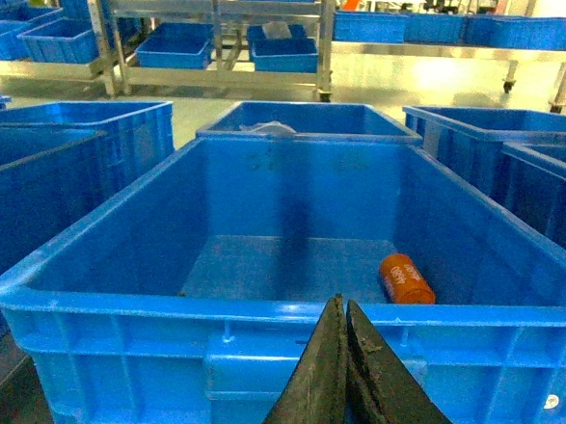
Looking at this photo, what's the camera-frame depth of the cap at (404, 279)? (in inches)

16.9 in

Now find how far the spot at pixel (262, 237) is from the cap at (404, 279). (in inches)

10.0 in

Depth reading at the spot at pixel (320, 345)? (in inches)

3.0 in

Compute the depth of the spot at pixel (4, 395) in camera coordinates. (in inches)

12.8 in

